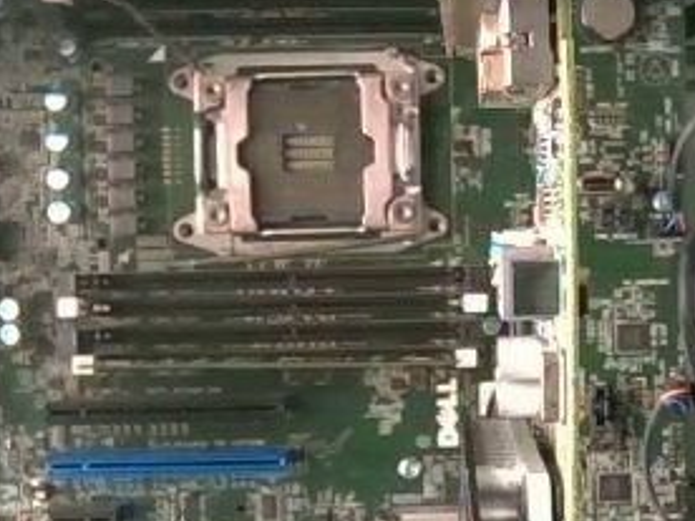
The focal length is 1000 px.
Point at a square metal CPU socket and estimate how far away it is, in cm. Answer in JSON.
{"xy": [305, 134], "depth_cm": 37.2}
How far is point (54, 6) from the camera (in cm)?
36.6
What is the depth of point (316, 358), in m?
0.377
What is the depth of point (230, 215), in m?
0.370
